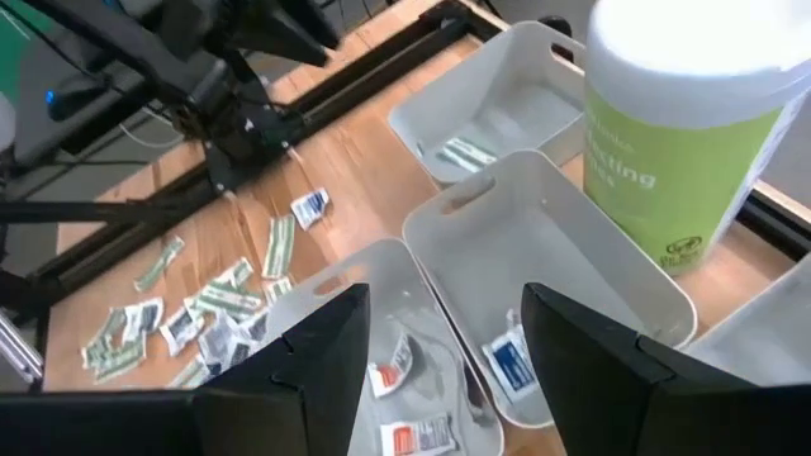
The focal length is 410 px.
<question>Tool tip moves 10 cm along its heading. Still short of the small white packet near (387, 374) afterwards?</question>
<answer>yes</answer>
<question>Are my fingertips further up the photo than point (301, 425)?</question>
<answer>Yes.</answer>
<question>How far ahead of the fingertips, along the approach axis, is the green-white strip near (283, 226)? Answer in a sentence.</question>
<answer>To be level with the green-white strip near (283, 226), the gripper must still advance 38.7 cm.</answer>
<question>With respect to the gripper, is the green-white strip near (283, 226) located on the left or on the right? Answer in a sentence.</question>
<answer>The green-white strip near (283, 226) lies to the gripper's left.</answer>
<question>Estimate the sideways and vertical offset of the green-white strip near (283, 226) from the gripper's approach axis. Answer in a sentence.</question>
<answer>The in-plane displacement from the gripper axis to the green-white strip near (283, 226) amounts to 17.6 cm to the left and 12.2 cm down.</answer>
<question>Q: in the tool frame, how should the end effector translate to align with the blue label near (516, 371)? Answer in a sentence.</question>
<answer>Centering the claw on the blue label near (516, 371) means moving it 7.1 cm to the right and 16.6 cm down.</answer>
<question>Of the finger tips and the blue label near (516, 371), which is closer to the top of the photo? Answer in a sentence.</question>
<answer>The finger tips are closer to the top edge than the blue label near (516, 371).</answer>
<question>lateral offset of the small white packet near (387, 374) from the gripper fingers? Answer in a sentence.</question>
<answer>The left-right offset of the small white packet near (387, 374) with respect to the end effector is 3.5 cm to the left.</answer>
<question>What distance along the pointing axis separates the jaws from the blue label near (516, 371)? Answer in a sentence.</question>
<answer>The blue label near (516, 371) lies ahead of the gripper tips, along the gripper axis, by 17.1 cm.</answer>
